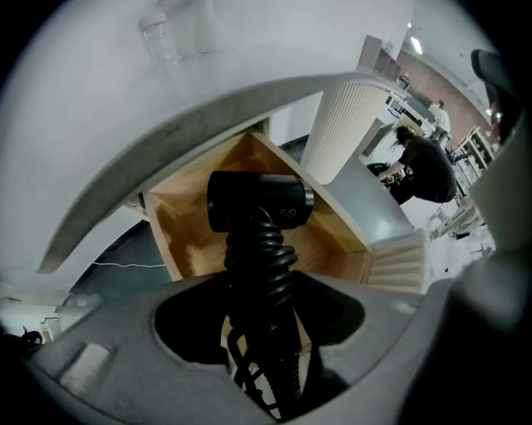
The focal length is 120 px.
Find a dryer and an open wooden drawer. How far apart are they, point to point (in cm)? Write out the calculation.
Dryer: at (258, 202), depth ≈ 10.7 cm
Open wooden drawer: at (184, 226), depth ≈ 22.0 cm
Difference across the image ≈ 15.4 cm
Depth difference = 22.0 − 10.7 = 11.3 cm
Straight-line distance = √(difference across the image² + depth difference²) = √(15.4² + 11.3²) = 19.1 cm
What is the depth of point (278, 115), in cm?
69.3
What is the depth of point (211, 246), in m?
0.223
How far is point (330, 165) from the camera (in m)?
0.672
